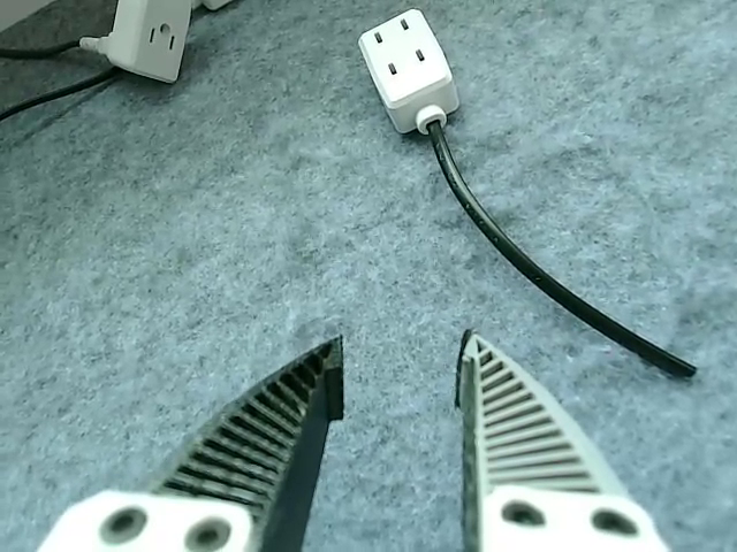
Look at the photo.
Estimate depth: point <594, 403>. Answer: 0.155 metres
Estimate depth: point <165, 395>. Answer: 0.192 metres
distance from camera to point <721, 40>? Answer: 0.204 metres
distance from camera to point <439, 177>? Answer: 0.208 metres
